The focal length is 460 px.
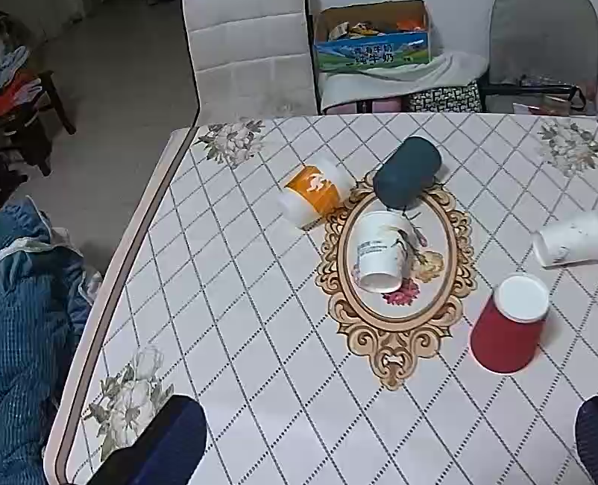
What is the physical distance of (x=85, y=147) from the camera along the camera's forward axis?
2365mm

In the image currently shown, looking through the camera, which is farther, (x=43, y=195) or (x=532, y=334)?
(x=43, y=195)

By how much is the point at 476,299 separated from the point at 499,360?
105mm

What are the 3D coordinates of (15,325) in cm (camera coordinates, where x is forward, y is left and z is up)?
(92.7, 68.7, -18.1)

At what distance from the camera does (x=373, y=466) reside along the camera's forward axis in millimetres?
445

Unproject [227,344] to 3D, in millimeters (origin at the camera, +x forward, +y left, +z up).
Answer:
(579, 96, -130)

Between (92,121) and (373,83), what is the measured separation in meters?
1.963

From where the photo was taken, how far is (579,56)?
48.31 inches

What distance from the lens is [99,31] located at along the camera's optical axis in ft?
12.217

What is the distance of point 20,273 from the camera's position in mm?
985

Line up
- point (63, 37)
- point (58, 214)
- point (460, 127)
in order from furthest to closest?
point (63, 37), point (58, 214), point (460, 127)

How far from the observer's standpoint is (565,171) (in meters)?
0.682

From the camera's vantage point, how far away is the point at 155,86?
2679mm

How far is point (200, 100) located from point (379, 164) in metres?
0.966

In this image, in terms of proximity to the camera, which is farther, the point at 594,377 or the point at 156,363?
the point at 156,363

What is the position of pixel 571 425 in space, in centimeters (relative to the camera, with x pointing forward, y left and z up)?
(42.2, -30.2, -20.9)

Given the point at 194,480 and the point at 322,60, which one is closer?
the point at 194,480

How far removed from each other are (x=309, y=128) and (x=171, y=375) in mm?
514

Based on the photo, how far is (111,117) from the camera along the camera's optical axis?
2.532m

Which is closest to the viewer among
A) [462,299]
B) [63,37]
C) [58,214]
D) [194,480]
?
[194,480]

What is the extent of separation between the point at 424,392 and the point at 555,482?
18.5 cm

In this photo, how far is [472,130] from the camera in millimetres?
782

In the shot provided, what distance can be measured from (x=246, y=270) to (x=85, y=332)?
267 mm
